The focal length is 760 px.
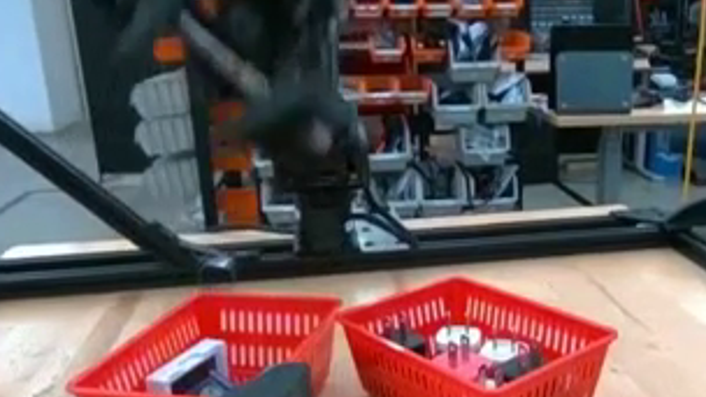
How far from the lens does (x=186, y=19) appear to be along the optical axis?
50.3 cm

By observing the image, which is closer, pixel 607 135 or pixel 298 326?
pixel 298 326

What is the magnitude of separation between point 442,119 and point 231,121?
187.6 centimetres

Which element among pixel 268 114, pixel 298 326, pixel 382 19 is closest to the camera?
pixel 268 114

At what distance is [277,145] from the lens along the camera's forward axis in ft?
1.675

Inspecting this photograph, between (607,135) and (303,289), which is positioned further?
(607,135)

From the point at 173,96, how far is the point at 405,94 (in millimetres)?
948

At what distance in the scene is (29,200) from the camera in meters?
4.145

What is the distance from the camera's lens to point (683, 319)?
0.578 m

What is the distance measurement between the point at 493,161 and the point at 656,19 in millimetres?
2530

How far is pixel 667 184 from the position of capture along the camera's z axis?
3555 mm

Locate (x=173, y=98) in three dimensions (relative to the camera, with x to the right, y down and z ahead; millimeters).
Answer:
(-633, -353, 2869)

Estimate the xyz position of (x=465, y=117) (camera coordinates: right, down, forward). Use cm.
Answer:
(34.7, -24.4, 229.0)

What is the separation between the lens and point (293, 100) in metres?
0.493

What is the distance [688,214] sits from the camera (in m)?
0.759

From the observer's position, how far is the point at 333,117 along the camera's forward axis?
0.507 metres

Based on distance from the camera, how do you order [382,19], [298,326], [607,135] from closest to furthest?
[298,326]
[382,19]
[607,135]

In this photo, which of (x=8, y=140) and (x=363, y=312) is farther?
(x=8, y=140)

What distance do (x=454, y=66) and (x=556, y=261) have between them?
1610 millimetres

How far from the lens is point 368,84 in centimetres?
240.4

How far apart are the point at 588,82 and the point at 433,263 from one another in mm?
1653

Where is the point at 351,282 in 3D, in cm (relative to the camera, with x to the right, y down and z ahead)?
(0.1, 8.1, 72.6)

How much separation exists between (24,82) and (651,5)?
3.777 meters
